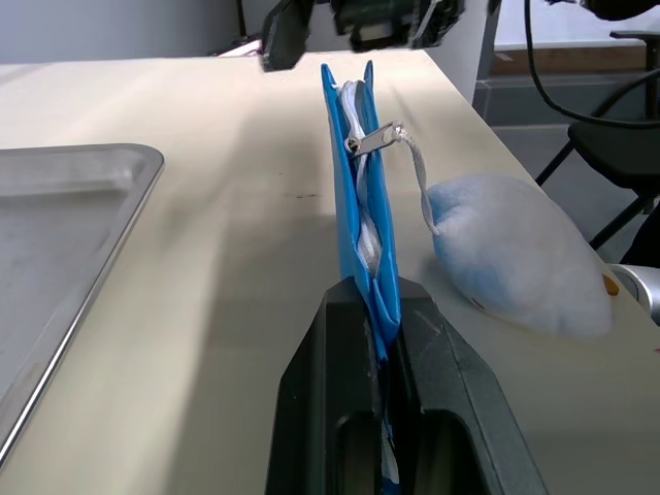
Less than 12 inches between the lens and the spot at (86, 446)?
Yes.

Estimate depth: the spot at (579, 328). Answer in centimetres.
About 17.3 centimetres.

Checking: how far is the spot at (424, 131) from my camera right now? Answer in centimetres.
About 36.2 centimetres.

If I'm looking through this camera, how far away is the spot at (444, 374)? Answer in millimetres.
About 63 millimetres.

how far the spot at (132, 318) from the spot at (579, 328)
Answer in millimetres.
About 204 millimetres.

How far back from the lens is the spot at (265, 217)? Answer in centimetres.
About 25.8 centimetres.

